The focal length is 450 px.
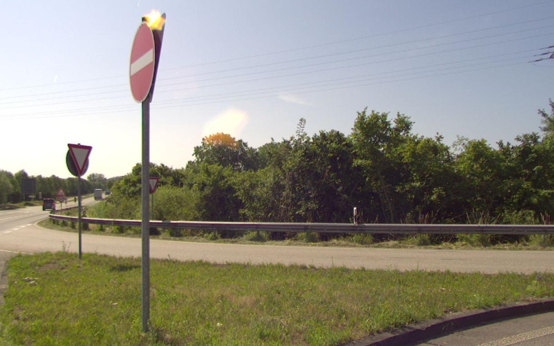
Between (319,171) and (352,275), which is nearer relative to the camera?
(352,275)

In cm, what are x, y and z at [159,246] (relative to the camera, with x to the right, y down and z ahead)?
(-413, 248, 1539)

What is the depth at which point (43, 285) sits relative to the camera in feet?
23.1

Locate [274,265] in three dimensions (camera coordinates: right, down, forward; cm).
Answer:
(-5, 192, 952)

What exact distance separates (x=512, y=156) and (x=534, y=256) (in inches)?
515

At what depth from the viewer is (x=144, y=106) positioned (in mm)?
4379

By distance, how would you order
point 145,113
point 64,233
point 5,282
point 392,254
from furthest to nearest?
point 64,233 > point 392,254 > point 5,282 > point 145,113

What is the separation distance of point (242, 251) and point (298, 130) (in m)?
10.1

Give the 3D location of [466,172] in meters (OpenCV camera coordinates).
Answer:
(9.86, 0.00, 23.87)

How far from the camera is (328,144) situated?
892 inches

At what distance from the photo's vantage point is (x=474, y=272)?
339 inches

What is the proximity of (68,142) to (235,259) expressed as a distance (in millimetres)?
5022

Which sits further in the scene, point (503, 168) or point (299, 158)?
point (503, 168)

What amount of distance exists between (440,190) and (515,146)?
712 cm

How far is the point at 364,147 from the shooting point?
22428mm

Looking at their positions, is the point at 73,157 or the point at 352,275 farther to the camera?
the point at 73,157

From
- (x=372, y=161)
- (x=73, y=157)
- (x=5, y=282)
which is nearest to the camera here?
(x=5, y=282)

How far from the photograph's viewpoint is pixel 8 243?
15801mm

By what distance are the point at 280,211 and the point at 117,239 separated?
31.5ft

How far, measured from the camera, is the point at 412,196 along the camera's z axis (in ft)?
77.8

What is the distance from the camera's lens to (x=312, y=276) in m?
8.19

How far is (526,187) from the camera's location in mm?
22741

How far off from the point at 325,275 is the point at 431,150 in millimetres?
14911
